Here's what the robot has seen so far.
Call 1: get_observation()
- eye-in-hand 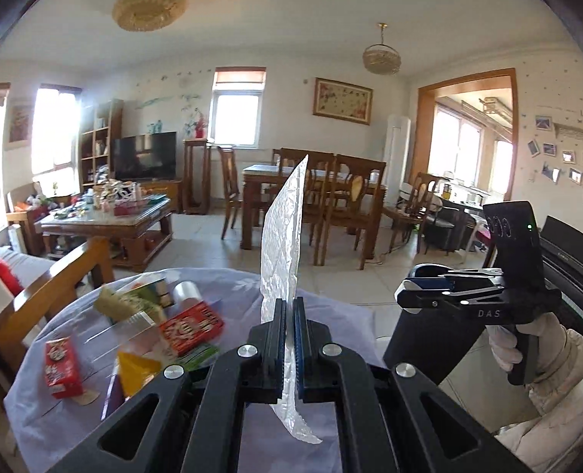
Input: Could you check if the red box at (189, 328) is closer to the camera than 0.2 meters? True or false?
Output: false
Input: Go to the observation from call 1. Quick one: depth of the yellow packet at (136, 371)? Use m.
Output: Close to 0.18 meters.
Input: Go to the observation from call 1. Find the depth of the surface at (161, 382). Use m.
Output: 0.06 meters or so.
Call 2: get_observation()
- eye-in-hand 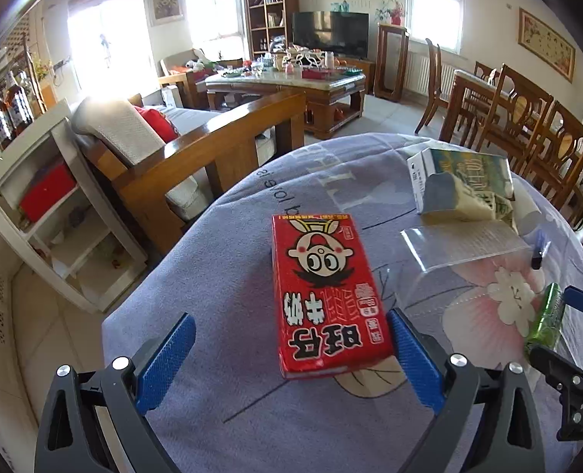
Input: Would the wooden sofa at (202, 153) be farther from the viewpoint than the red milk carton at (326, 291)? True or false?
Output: true
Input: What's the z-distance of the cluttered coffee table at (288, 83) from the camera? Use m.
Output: Close to 1.49 meters.
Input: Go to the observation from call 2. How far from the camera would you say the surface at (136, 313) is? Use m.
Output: Depth: 0.13 meters.
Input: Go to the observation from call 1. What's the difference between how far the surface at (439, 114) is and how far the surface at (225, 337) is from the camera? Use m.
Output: Close to 2.91 meters.
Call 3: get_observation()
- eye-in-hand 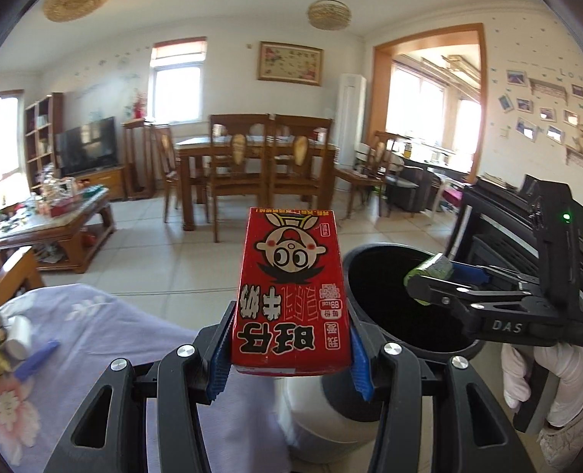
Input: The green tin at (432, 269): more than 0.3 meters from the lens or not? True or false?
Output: false
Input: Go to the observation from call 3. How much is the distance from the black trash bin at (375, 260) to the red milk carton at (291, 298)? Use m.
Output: Looks like 0.38 meters.
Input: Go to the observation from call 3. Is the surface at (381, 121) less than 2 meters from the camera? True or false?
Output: false
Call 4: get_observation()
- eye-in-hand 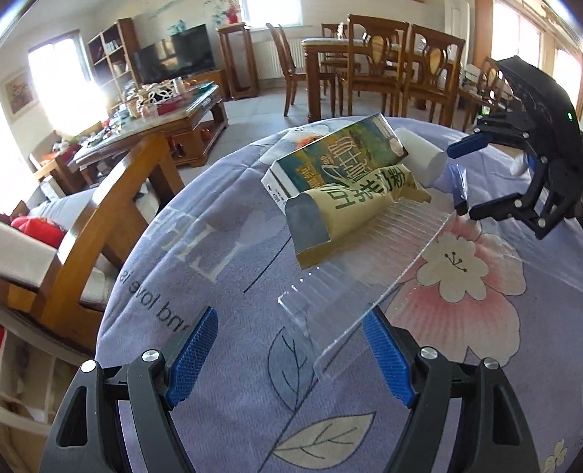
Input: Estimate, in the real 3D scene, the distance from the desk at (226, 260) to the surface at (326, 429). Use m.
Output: Around 0.12 meters.
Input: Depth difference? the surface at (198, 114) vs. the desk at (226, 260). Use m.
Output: About 1.32 meters further away.
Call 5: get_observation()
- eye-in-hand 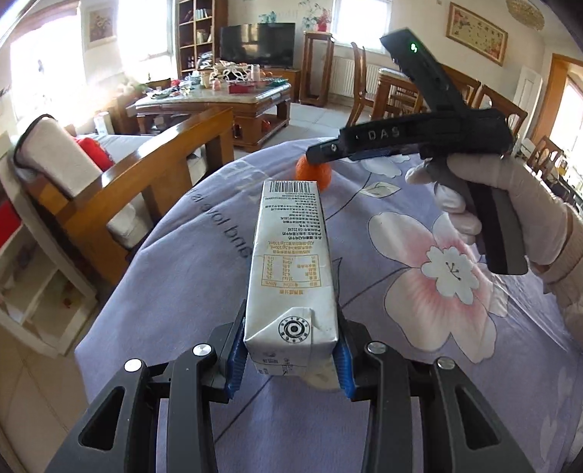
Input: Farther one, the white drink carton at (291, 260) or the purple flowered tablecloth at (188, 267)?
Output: The purple flowered tablecloth is the more distant one.
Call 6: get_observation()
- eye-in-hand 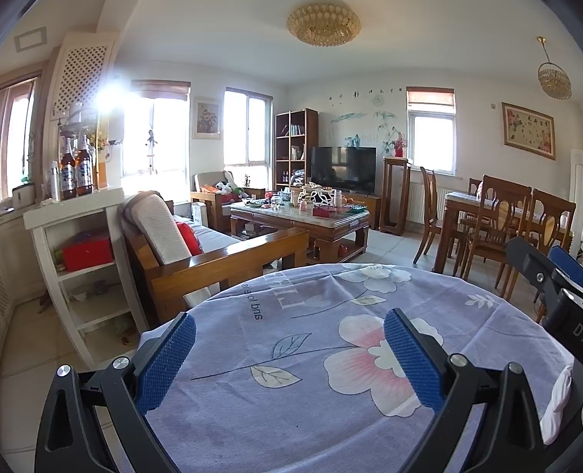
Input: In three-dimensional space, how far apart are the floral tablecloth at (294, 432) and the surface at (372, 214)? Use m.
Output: Approximately 3.45 meters.
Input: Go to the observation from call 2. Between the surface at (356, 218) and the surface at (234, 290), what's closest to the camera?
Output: The closer one is the surface at (234, 290).
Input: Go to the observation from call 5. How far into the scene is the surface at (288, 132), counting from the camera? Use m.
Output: Its depth is about 2.08 meters.
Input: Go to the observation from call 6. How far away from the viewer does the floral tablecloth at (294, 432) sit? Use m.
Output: Estimated at 0.14 meters.
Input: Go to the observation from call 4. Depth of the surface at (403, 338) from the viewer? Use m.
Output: Depth: 0.08 meters.
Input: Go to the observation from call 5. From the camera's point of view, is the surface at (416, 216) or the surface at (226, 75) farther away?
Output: The more distant is the surface at (226, 75).
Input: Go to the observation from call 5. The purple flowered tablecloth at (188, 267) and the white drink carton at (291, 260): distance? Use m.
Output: About 0.09 meters.
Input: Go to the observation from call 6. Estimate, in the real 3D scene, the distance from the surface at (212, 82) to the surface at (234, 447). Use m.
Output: Roughly 4.17 meters.
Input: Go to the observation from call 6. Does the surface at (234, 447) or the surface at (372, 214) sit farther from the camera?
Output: The surface at (372, 214) sits farther back.
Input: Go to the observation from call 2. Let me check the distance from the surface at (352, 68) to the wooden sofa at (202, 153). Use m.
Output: Just about 1.87 meters.
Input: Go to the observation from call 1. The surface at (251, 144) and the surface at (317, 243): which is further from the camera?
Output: That's the surface at (251, 144).
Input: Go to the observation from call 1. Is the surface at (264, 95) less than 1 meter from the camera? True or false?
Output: false
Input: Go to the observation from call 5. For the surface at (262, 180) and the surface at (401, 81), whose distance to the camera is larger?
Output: The surface at (401, 81) is further.
